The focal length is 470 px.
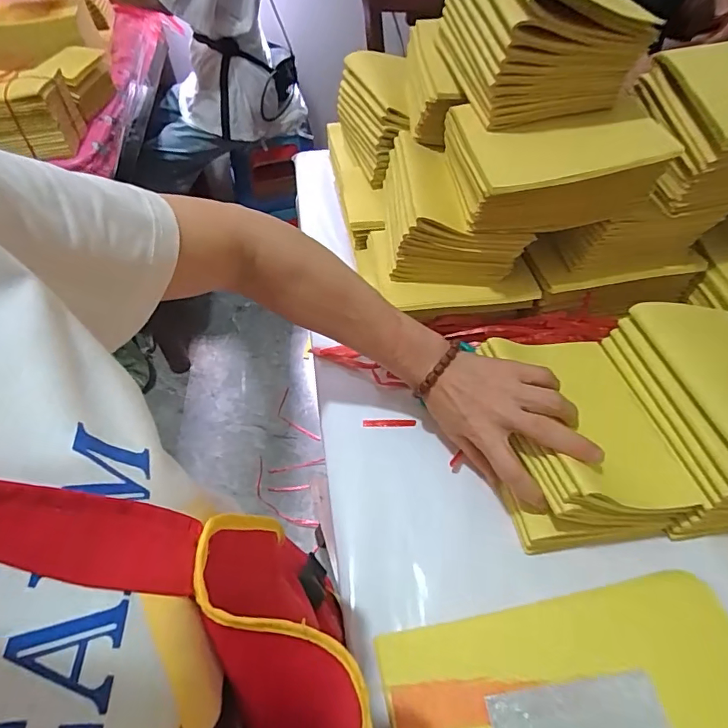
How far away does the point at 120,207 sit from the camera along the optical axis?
0.240 m

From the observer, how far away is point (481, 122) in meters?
0.416

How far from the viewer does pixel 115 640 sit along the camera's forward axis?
0.456ft

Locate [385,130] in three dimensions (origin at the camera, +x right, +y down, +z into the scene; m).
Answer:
(0.024, -0.276, 0.535)

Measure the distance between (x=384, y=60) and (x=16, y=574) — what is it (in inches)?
27.72

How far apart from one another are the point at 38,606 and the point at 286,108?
169.4 centimetres

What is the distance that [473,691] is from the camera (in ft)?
1.083

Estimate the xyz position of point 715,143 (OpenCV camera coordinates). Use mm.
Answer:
(284, -182, 394)

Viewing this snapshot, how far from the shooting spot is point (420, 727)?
320mm

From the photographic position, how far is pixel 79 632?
13.5 cm

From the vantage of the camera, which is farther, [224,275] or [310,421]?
[310,421]

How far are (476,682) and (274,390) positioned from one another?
4.345ft

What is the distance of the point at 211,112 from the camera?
133.2cm

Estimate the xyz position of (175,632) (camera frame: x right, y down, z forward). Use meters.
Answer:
(-0.060, 0.084, 0.153)

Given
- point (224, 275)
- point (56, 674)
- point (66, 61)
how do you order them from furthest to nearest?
point (66, 61) → point (224, 275) → point (56, 674)

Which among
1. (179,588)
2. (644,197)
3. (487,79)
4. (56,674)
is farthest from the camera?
(644,197)

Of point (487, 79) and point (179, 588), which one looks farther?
point (487, 79)

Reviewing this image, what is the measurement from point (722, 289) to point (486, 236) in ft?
0.907

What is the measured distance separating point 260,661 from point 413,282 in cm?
38.6

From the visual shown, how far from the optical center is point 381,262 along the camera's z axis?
57.5cm

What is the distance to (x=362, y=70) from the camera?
0.648 meters

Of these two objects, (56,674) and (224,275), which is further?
(224,275)

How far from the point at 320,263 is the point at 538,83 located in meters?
0.235
